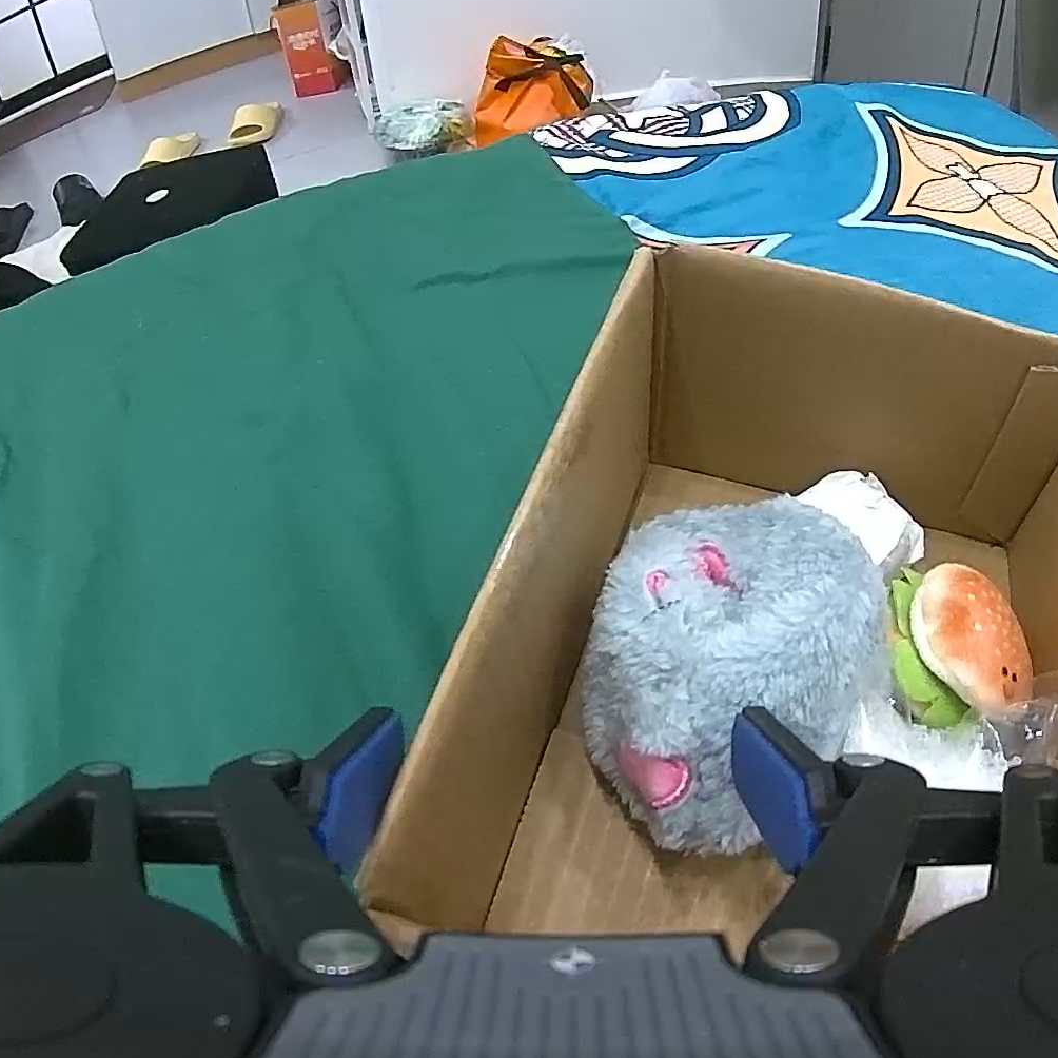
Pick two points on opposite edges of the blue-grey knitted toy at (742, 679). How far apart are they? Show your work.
True size ≈ 6.5 cm
Edges: (597, 605), (846, 732)
Apparent size = sqrt((846 - 597)^2 + (732 - 605)^2) = 280 px
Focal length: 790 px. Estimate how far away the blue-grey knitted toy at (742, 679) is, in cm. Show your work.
Distance = focal length * true size / apparent size = 790 * 6.5 / 280 = 18.3 cm
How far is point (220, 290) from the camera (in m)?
0.41
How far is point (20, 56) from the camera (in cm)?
194.2
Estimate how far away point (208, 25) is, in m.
1.84
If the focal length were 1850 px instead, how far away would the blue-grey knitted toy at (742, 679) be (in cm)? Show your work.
Distance = focal length * true size / apparent size = 1850 * 6.5 / 280 = 42.9 cm
